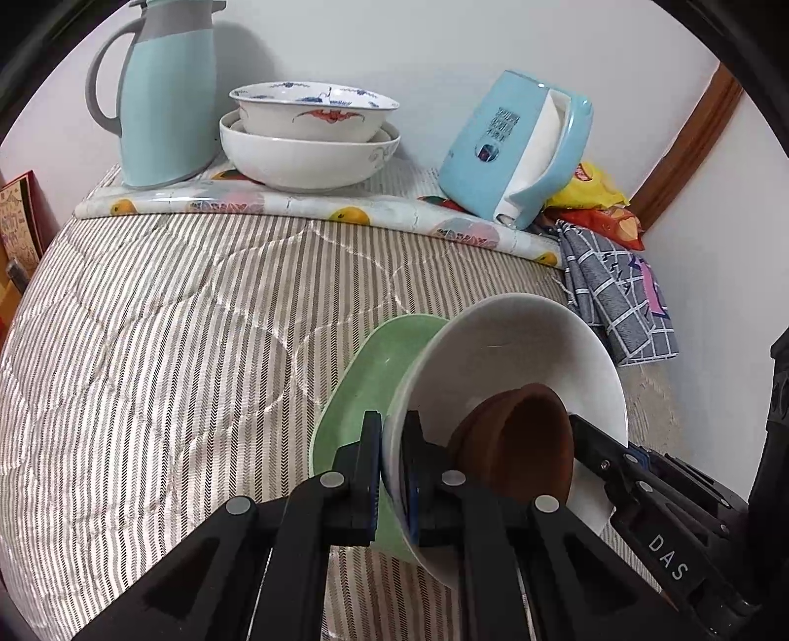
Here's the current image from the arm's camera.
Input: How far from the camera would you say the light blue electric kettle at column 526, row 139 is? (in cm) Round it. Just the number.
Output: 25
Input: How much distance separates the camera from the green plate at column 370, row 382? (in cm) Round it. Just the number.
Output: 17
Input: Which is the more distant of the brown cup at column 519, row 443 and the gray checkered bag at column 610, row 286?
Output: gray checkered bag
